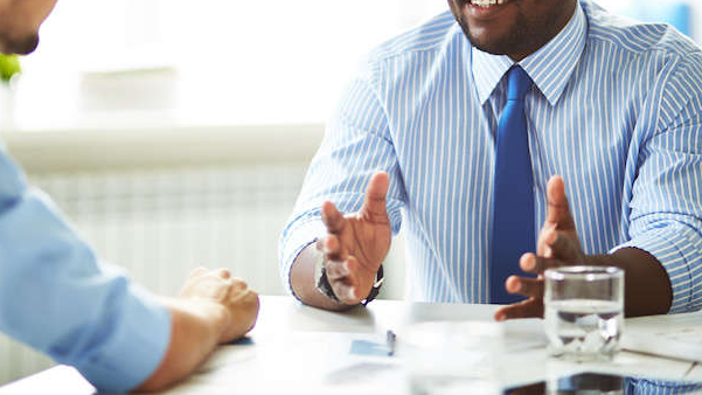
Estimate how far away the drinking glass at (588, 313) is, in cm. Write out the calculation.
Edges: (583, 265), (583, 360)
Real span ≈ 10.2 cm
Span in the image = 360 - 265 = 95 px
Focal length ≈ 2970 px
Depth = focal length * real span / span in the image = 2970 * 10.2 / 95 = 318.9 cm
